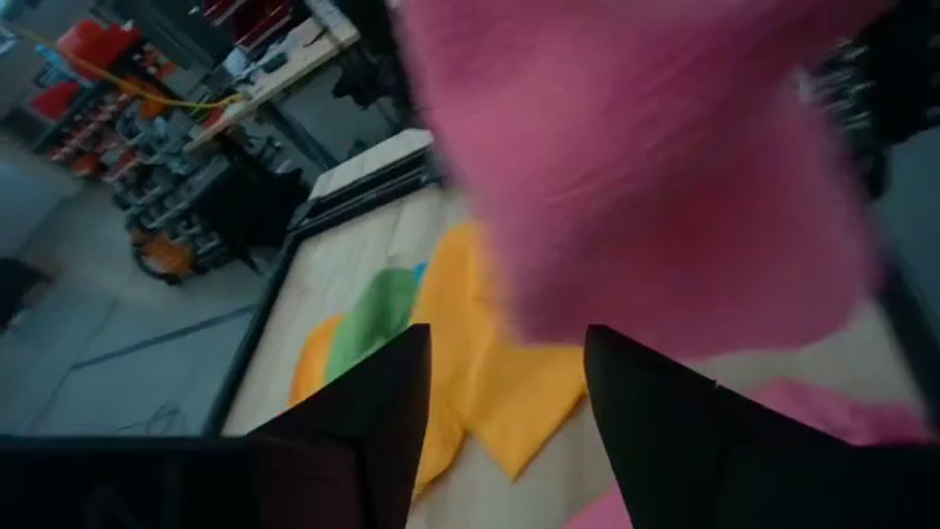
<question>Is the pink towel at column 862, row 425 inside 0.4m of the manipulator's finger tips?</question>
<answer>Yep</answer>
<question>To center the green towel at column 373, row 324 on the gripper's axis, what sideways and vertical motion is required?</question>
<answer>Left 0.113m, down 0.162m</answer>
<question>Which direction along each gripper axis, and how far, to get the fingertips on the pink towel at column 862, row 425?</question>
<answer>Right 0.209m, down 0.119m, forward 0.124m</answer>
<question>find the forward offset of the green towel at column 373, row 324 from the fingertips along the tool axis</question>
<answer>Roughly 0.338m</answer>
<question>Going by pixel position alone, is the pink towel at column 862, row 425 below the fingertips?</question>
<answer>Yep</answer>
